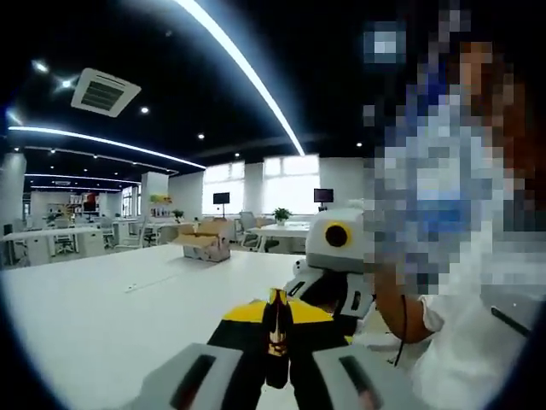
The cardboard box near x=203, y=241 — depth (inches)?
30.4 in.
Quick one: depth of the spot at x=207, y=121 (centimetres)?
314.0 cm.
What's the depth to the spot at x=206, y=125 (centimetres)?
326.2 cm.
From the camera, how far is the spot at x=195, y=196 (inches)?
215.8 in.
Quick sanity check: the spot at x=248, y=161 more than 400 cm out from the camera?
Yes.
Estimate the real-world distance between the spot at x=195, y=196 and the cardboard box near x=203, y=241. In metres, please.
5.310 m.
